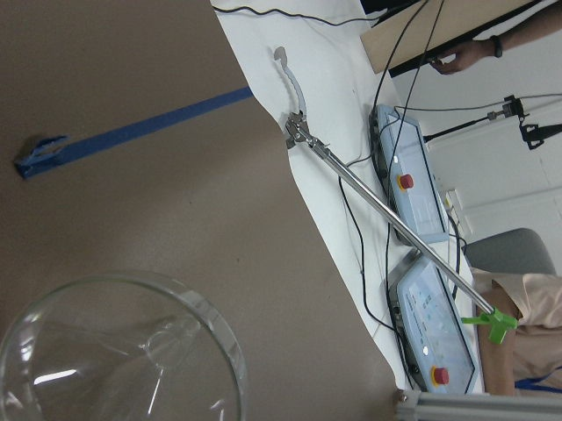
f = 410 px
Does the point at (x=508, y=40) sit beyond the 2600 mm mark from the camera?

No

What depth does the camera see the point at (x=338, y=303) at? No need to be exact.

Somewhere near 408 mm.

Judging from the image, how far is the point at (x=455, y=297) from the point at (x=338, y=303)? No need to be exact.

It comes to 592 mm.

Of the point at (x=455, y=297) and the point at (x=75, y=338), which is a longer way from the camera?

That would be the point at (x=455, y=297).

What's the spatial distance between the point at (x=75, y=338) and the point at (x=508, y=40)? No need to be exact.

My estimate is 1352 mm.

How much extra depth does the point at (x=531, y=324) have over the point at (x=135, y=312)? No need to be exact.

Around 753 mm deeper.

